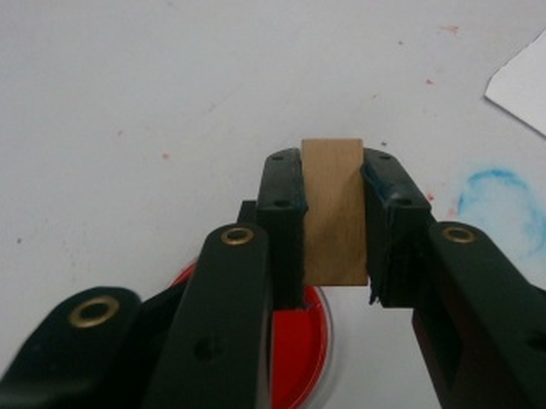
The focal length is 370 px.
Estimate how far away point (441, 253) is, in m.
0.073
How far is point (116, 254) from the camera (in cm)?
18.4
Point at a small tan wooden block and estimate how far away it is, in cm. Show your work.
Position in the image: (331, 157)
Edges: (333, 140), (335, 284)
Span in the image = √((335 − 333)² + (284 − 140)²) = 144 px
Physical span ≈ 3.9 cm
Distance from the camera = focal length × physical span / span in the image = 370 × 3.9 / 144 = 10.0 cm
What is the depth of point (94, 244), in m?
0.186
